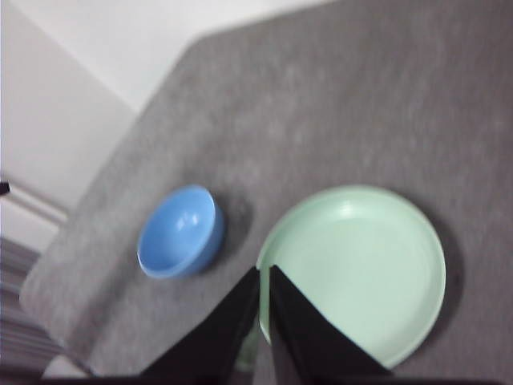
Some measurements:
Input: A crop window starts centred on the image; to bring it closer to the green plate at (x=357, y=248), should it slide right or left?
Output: right
Input: Which way, left or right, should the robot turn its wrist to bring the green plate at (x=357, y=248) to the middle of the picture?
Output: right
